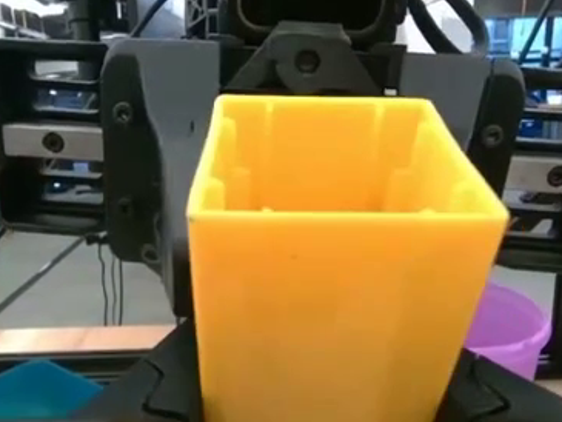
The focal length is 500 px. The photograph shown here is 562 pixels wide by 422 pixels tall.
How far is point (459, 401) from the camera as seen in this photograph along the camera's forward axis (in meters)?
0.064

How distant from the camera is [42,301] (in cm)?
294.2

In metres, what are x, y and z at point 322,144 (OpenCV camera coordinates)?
(0.006, -0.010, 0.075)

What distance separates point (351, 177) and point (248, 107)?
1.9 cm

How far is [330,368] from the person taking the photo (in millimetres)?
62

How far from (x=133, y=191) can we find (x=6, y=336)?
0.646 meters

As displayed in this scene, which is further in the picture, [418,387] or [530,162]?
[530,162]

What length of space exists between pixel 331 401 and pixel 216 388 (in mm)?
15

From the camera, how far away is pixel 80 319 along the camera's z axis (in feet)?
8.795

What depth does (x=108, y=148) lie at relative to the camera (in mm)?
128

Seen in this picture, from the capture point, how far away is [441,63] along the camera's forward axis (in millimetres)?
125

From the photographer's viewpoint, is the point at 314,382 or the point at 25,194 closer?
the point at 314,382

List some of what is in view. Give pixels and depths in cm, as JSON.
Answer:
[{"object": "block", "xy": [347, 251], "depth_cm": 5.2}]

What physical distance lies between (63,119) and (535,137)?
0.141 meters

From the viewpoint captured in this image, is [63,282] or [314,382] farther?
[63,282]

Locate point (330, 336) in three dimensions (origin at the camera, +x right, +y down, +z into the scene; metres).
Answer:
(0.006, 0.015, 0.059)

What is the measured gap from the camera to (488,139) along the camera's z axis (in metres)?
0.128

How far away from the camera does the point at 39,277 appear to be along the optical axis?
3271 millimetres
